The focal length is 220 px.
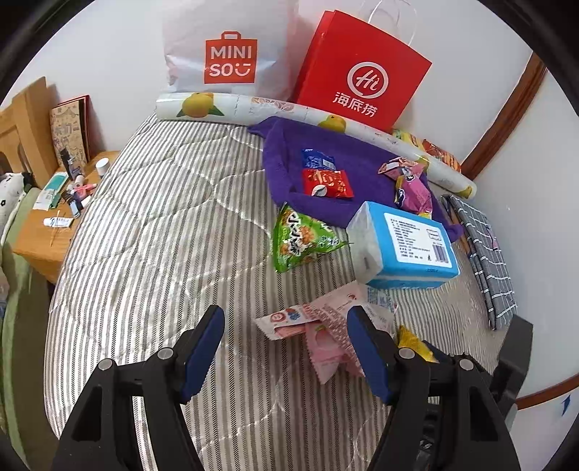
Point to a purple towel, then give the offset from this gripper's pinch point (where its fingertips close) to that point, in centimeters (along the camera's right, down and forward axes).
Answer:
[358,152], offset (14.4, -23.0, 26.2)

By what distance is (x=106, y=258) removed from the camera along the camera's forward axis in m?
0.18

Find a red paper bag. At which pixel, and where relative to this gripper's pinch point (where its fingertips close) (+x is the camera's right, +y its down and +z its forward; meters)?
(362, 73), offset (0.144, -0.371, 0.169)

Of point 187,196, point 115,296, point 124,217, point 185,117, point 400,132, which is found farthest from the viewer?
point 400,132

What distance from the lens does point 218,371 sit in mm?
164

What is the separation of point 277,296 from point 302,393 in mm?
98

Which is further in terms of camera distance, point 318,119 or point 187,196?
point 318,119

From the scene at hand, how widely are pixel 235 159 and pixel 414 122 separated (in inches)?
21.58

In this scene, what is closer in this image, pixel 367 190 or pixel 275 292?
pixel 275 292

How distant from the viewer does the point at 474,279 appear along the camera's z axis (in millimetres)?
347

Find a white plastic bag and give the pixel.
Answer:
(227, 47)

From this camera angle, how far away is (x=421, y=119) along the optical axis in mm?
480

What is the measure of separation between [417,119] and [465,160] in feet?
1.03

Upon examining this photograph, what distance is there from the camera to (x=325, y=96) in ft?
1.17

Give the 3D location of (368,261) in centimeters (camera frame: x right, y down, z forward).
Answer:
(9.0, 1.0, 22.9)

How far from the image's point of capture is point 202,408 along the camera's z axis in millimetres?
143

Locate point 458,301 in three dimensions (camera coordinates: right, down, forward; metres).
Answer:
(0.300, 0.087, 0.293)

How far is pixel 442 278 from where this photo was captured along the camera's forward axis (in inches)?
9.77

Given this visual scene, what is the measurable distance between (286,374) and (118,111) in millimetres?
700

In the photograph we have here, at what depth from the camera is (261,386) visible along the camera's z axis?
0.550 feet
